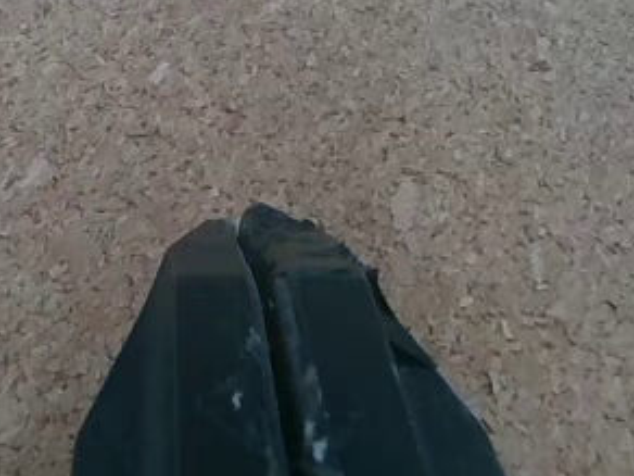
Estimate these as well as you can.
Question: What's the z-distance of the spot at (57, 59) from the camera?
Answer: 12.4 cm

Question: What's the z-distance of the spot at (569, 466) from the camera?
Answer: 9.6 cm

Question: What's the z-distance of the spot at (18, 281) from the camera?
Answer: 10.2 cm

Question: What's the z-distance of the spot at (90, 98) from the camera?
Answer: 12.0 cm

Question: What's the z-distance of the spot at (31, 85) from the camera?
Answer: 12.1 cm

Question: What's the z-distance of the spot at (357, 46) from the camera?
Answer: 13.2 cm

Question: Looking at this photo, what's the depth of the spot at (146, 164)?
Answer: 11.4 cm

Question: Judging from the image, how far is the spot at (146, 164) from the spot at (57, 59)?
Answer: 2.6 cm

